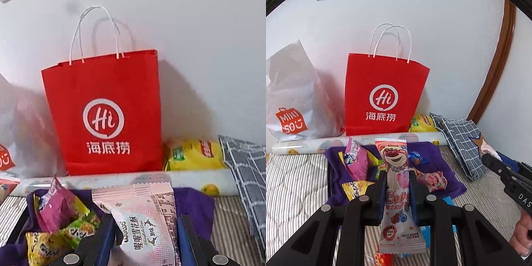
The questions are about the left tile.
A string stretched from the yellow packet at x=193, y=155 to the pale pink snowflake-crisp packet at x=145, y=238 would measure 37.5 cm.
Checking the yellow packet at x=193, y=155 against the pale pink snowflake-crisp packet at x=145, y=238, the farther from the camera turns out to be the yellow packet.
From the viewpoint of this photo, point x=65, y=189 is 36.7 cm away.
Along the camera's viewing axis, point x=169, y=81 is 46.7 cm out.
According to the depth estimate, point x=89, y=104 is 39.8 cm from the camera.
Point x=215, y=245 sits 28.5 cm from the camera.
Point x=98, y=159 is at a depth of 45.1 cm.
